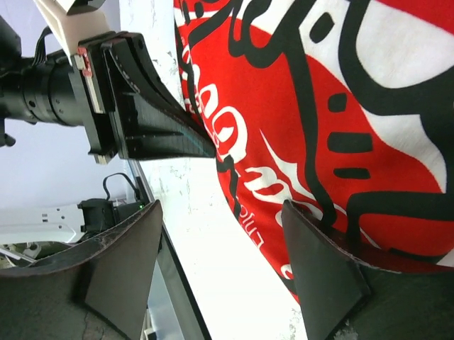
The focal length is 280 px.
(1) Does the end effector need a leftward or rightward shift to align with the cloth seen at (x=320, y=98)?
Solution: Right
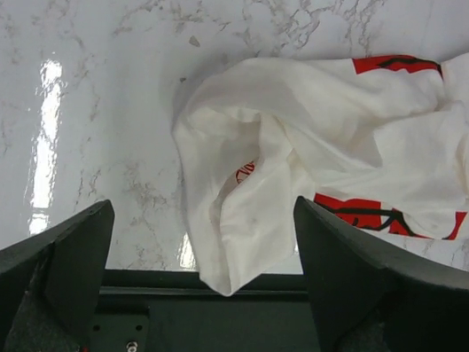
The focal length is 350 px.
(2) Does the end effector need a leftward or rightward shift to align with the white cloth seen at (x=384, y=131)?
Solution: Right
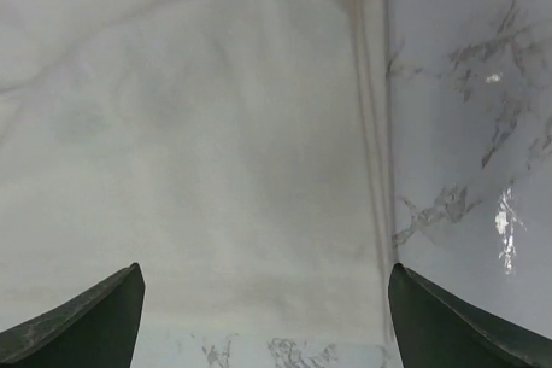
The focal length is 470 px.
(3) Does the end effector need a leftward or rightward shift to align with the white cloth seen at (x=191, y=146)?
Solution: Left
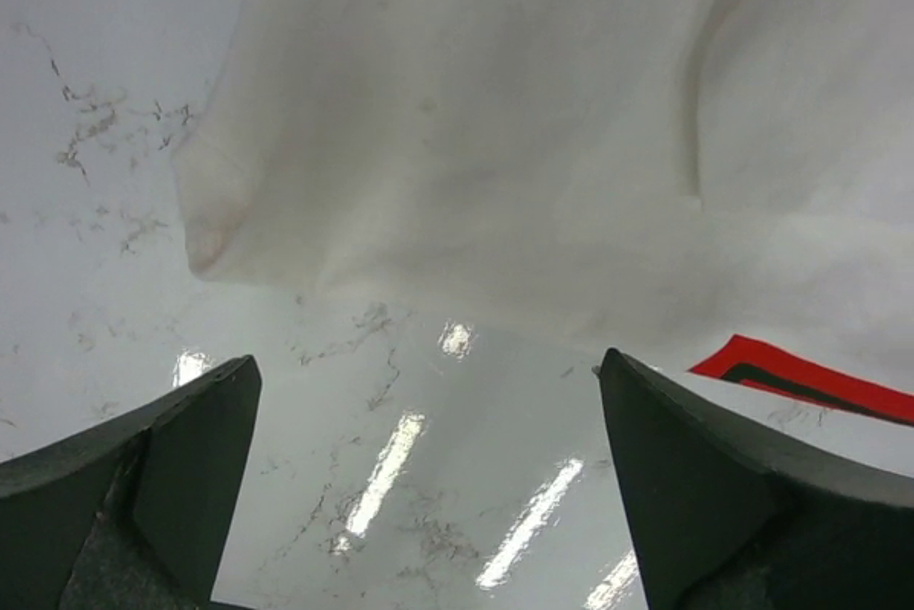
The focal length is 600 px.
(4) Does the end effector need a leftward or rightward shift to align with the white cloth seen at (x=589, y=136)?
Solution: Right
